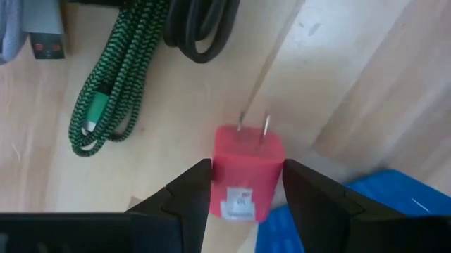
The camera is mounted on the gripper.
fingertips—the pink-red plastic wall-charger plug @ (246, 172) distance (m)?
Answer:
Looks like 0.010 m.
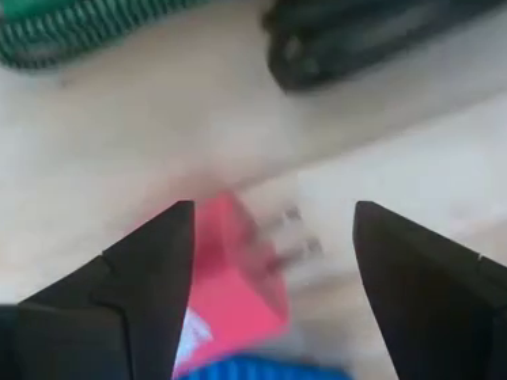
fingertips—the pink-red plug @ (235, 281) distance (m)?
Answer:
Looks like 0.019 m.
